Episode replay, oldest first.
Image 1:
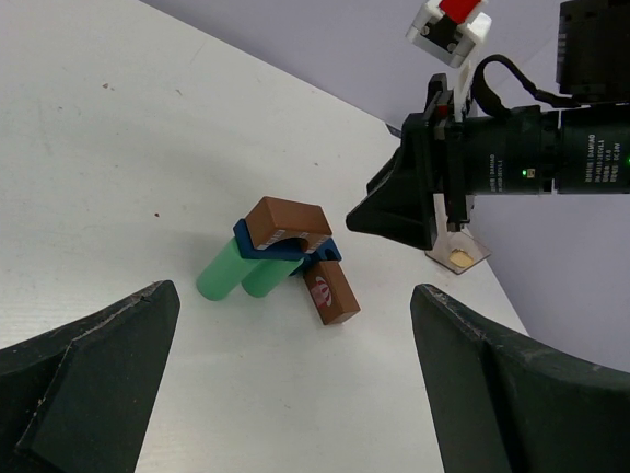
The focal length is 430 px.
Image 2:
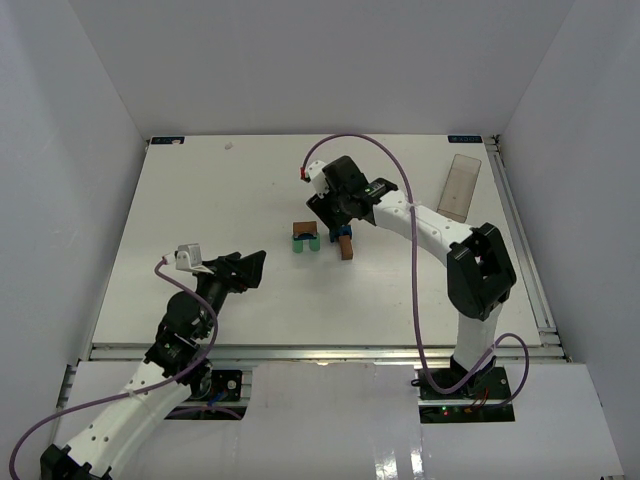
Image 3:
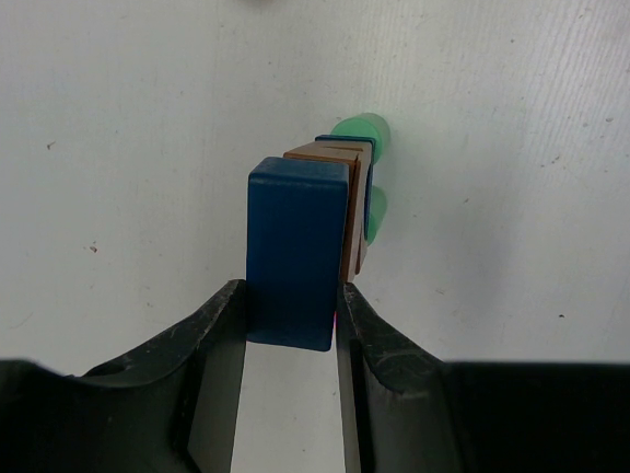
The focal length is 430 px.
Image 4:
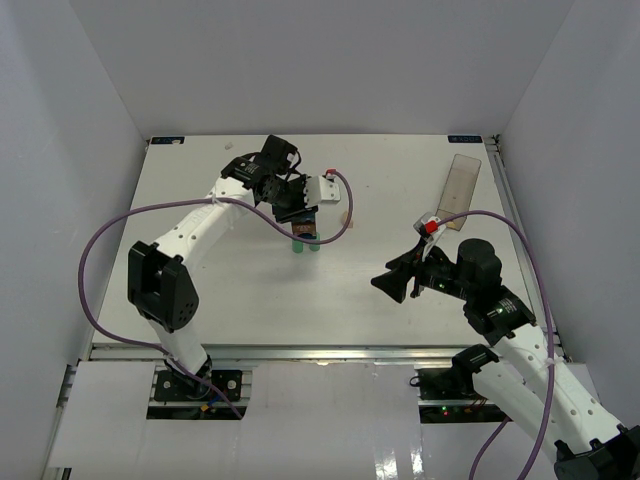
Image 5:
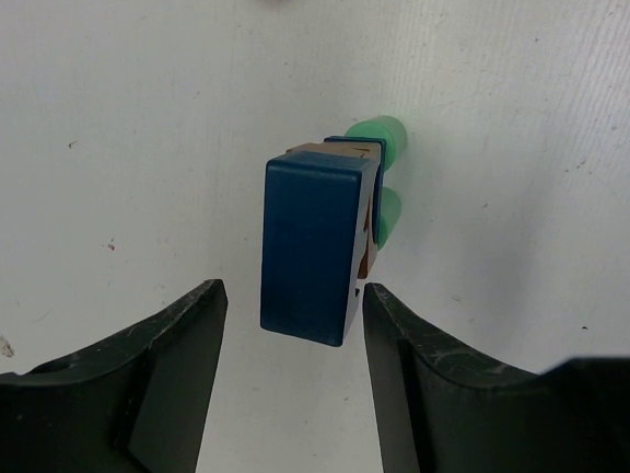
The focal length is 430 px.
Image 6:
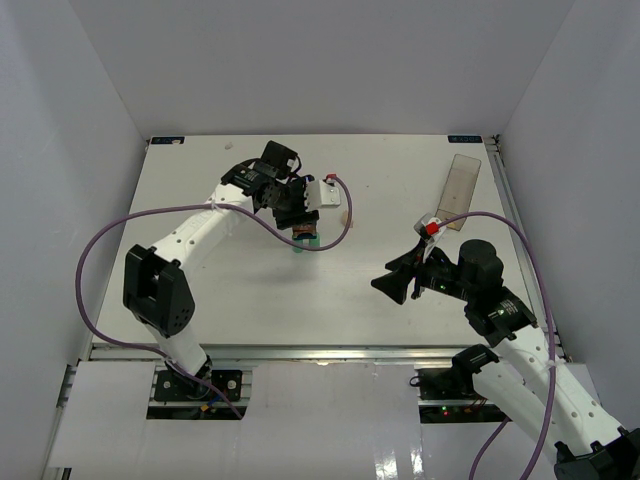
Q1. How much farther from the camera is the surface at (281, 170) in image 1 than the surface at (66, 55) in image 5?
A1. 21.6 centimeters

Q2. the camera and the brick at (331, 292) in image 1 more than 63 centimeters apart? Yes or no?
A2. No

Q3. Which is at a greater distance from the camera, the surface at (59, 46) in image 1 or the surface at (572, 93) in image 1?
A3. The surface at (59, 46) in image 1

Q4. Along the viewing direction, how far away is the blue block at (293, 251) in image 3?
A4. 13.4 centimeters

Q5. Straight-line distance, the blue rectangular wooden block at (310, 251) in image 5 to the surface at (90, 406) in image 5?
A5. 8.4 centimeters

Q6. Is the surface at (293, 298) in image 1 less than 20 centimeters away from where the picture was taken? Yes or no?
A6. No

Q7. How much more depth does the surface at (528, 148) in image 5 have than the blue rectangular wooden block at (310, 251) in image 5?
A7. 12.1 centimeters

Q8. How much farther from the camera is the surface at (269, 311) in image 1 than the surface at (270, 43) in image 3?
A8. 11.6 centimeters

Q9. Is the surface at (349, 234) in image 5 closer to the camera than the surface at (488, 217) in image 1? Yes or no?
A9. Yes

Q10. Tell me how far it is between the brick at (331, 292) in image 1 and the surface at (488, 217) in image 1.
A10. 58.7 centimeters

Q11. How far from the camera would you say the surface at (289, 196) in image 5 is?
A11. 13.2 centimeters

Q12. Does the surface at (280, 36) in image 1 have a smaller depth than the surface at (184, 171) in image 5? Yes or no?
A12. No

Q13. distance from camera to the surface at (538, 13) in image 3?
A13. 24.3 centimeters

